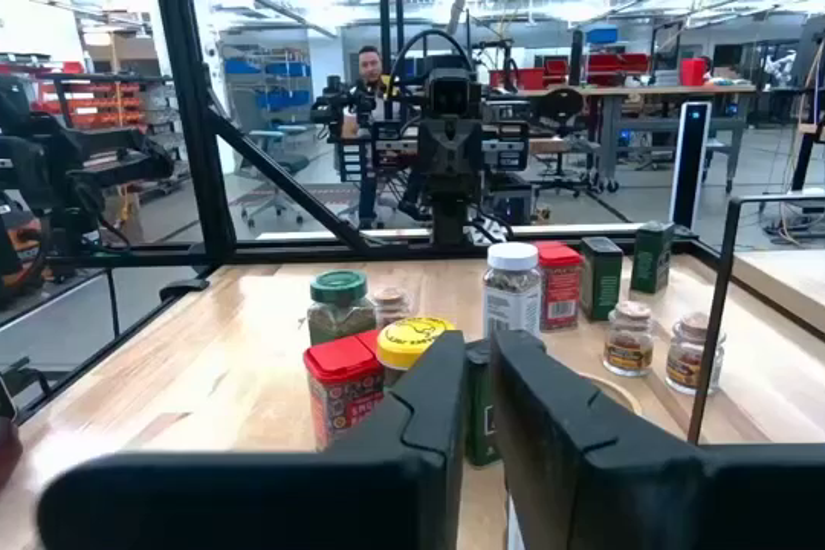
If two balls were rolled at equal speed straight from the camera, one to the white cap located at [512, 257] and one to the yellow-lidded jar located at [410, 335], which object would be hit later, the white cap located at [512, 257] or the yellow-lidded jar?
The white cap
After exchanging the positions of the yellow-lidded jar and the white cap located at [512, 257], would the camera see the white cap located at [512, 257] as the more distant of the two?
No
